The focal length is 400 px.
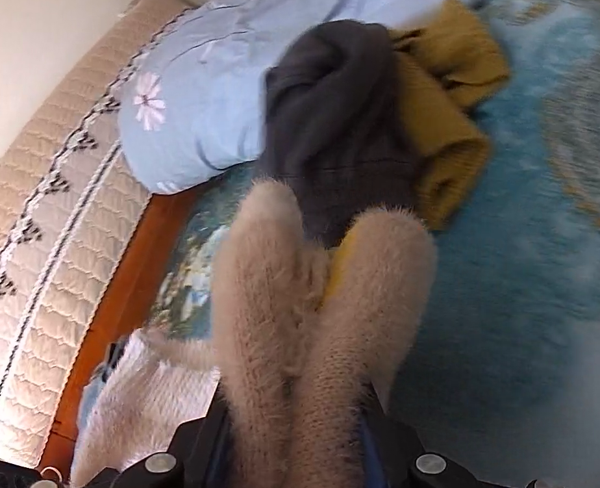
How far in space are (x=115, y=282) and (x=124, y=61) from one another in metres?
0.782

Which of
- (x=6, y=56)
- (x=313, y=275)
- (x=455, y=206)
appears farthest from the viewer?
(x=6, y=56)

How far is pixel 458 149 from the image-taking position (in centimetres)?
28.1

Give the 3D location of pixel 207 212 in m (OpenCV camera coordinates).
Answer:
(-0.220, -0.078, 0.941)

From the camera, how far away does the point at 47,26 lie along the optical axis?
1.199 m

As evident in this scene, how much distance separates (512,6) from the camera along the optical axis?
324 millimetres

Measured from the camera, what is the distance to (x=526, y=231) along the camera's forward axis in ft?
0.694

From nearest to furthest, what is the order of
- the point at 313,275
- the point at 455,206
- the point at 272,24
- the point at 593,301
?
the point at 313,275, the point at 593,301, the point at 455,206, the point at 272,24

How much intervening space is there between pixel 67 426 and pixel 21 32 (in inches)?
56.61

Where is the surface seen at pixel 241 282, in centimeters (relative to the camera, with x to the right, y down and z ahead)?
(-1.9, 1.3, 13.0)

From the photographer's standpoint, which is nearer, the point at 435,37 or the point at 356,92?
the point at 356,92

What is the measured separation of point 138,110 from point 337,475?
1.032 meters

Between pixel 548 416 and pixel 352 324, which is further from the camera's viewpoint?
pixel 548 416

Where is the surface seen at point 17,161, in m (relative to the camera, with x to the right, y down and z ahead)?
(-0.814, -0.262, 0.940)

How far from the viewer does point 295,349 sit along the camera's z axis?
4.56 inches

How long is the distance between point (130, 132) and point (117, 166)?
0.121 metres

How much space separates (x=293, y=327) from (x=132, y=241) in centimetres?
102.3

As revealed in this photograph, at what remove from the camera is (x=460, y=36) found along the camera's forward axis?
12.20 inches

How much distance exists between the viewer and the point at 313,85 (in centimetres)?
27.7

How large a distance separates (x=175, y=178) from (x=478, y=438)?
3.137ft

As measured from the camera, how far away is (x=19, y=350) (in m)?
0.779

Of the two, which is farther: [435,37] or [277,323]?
[435,37]

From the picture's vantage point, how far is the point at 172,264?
0.999 m
